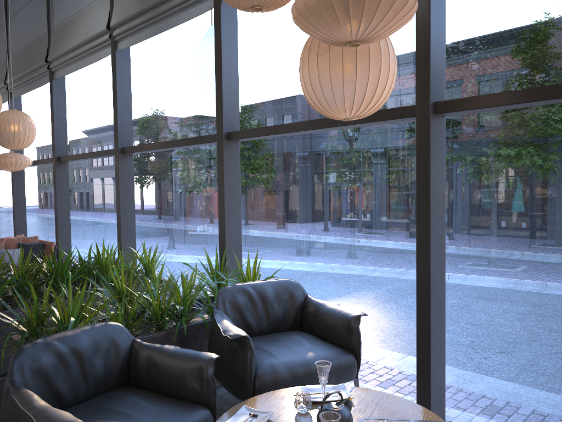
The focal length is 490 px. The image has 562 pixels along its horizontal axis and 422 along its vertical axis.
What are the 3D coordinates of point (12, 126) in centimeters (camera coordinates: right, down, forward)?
(-312, -98, 565)

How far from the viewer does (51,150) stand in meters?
55.5

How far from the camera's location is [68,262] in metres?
4.62

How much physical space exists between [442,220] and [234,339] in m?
1.53

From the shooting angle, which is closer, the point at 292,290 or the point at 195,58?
the point at 292,290

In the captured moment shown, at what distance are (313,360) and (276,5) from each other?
81.7 inches

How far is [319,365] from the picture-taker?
242 centimetres

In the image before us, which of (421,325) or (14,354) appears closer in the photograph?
(14,354)

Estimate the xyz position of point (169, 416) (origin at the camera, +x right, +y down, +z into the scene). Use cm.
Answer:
(-56, 104, 246)

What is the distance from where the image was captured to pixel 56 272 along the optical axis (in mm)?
4436

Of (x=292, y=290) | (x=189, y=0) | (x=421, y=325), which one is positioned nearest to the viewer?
(x=421, y=325)

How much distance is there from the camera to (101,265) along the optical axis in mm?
4727

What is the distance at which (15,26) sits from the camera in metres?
8.50

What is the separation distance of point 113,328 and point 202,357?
0.60 metres

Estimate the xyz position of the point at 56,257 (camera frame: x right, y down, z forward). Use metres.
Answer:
(-3.47, 0.72, 7.54)

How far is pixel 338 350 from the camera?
3220 mm

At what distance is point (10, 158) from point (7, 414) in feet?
15.2

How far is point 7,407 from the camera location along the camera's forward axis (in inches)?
89.9

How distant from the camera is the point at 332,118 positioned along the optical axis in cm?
238

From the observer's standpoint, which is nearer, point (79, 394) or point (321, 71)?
point (321, 71)

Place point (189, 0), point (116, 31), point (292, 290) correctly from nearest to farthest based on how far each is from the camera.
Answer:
point (292, 290)
point (189, 0)
point (116, 31)

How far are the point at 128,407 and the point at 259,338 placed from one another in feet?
3.70

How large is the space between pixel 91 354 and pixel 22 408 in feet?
2.00
